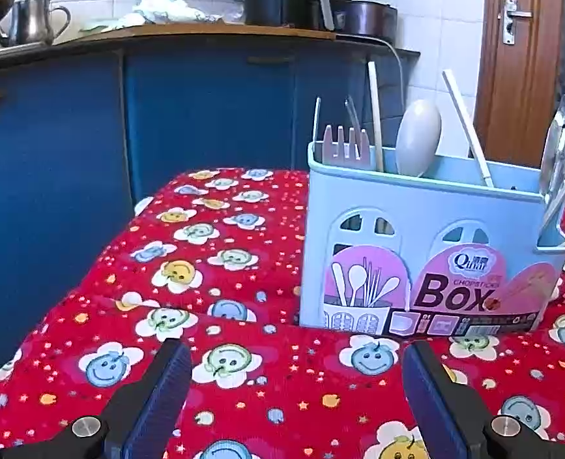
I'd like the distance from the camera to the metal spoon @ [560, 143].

24.3 cm

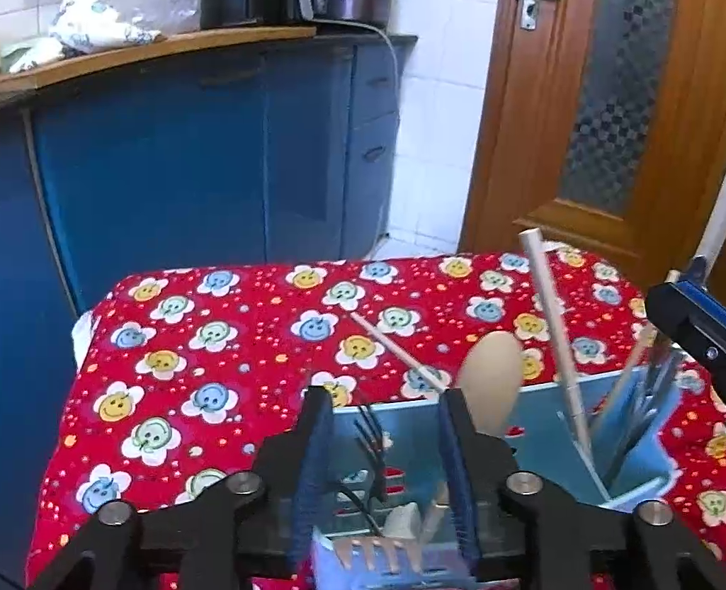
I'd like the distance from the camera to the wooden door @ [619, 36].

98.5 cm

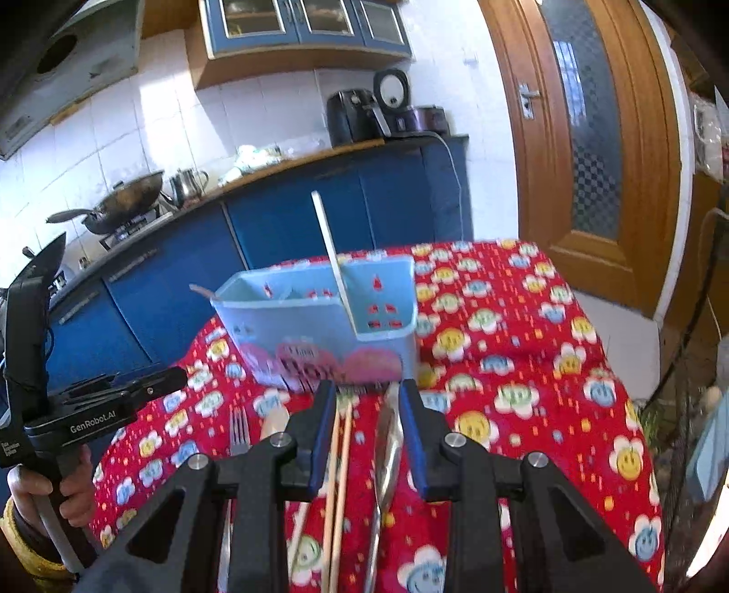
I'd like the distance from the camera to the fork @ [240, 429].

24.1 cm

